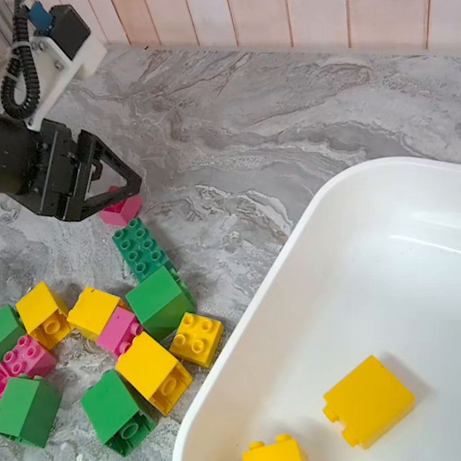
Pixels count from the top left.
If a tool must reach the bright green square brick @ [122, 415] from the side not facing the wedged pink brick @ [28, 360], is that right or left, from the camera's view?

right

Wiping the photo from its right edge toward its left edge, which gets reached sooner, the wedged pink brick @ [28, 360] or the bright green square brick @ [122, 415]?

the bright green square brick

